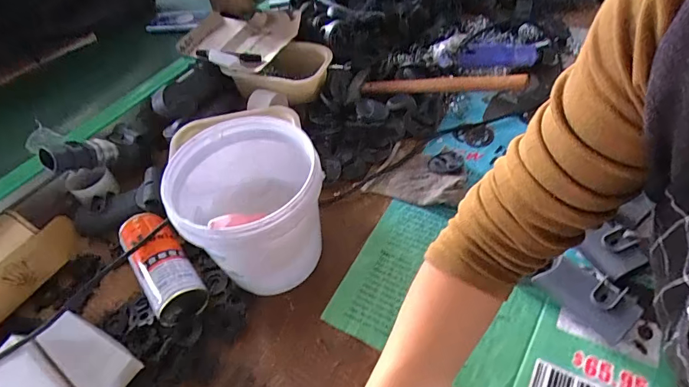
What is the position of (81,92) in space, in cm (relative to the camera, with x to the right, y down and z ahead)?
(-56.9, -21.8, 90.5)

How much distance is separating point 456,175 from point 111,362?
52.0 cm

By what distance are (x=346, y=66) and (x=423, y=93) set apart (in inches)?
7.12

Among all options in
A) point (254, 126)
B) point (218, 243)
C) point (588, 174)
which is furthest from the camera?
point (254, 126)

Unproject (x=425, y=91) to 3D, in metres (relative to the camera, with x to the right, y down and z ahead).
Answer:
(0.147, -0.186, 0.759)

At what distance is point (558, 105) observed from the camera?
26.8 centimetres

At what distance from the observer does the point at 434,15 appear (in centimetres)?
100.1

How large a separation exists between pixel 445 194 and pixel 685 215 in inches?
14.36

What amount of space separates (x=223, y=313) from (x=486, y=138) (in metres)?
0.51

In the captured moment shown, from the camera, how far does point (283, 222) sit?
443mm

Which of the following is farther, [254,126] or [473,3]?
[473,3]

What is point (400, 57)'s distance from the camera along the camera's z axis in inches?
33.99

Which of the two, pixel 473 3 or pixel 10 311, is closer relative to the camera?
pixel 10 311

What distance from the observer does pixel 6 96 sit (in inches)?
30.32

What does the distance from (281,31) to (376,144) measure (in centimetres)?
40.4

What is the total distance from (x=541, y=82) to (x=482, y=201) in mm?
606

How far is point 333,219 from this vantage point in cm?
63.2

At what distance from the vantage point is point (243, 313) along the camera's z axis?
0.55 meters

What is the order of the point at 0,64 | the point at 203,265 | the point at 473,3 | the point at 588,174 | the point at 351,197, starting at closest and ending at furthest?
the point at 588,174 → the point at 203,265 → the point at 351,197 → the point at 0,64 → the point at 473,3

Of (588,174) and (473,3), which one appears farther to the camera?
(473,3)

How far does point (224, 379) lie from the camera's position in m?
0.51

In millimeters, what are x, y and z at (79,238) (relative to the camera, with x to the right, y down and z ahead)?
(-399, 67, 630)

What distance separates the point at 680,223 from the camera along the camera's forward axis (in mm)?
258
